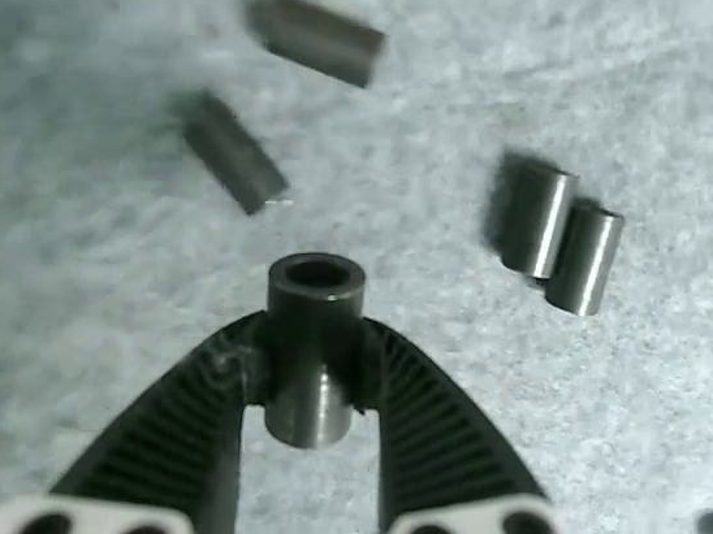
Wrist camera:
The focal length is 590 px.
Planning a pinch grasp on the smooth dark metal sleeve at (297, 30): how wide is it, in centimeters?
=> 1.8 centimeters
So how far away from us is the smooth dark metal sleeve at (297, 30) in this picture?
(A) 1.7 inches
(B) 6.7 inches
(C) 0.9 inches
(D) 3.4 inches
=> B
